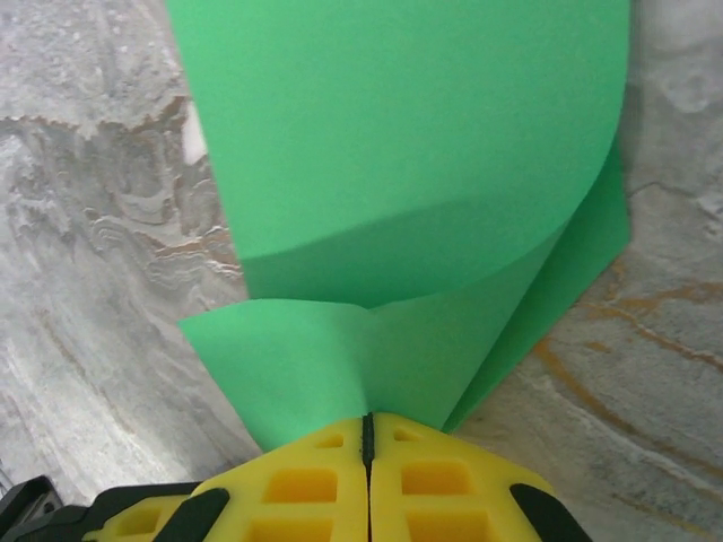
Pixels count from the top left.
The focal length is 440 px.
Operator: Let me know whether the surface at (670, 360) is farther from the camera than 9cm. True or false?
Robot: false
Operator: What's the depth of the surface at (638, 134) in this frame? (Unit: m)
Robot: 0.062m
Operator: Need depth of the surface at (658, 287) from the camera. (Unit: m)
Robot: 0.065m
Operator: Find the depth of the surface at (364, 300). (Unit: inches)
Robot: 3.8in
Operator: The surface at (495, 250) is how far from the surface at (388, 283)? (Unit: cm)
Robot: 2.4cm
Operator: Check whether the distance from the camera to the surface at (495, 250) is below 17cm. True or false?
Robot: true
